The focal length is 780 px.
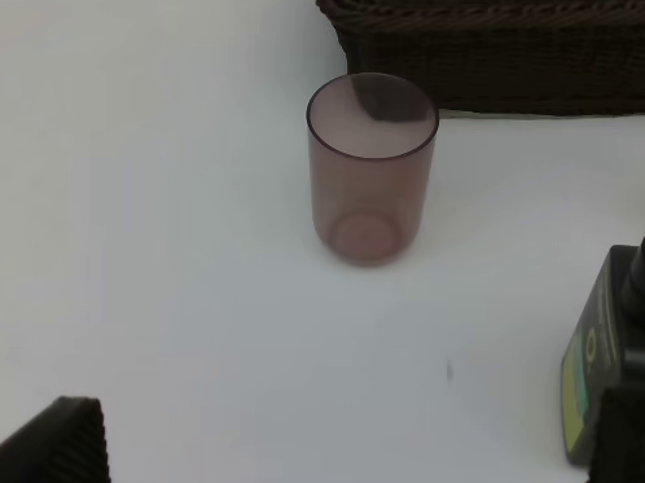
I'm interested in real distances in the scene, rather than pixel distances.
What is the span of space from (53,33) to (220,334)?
30.6 cm

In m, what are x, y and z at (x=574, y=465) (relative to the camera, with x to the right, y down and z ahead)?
(0.123, 0.110, 0.389)

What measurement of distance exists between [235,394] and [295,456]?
0.154 ft

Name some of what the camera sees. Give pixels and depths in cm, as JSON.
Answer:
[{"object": "cup", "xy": [369, 167], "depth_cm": 39.4}]

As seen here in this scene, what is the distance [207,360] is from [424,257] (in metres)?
0.141

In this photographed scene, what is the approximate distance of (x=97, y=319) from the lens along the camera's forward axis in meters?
0.444

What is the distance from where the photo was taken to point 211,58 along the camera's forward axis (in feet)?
1.916

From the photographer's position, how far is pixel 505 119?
0.543 m

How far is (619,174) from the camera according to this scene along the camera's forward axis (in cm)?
51.1

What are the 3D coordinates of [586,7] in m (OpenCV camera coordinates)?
(0.154, -0.137, 0.460)

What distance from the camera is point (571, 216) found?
489 millimetres

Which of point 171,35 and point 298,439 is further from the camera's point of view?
point 171,35

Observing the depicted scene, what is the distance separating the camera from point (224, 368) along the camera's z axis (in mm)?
424

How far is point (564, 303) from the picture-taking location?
449 mm

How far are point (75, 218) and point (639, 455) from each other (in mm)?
432

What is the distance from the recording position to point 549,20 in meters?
0.455

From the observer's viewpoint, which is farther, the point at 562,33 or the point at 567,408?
the point at 562,33

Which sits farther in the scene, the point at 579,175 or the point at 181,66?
the point at 181,66
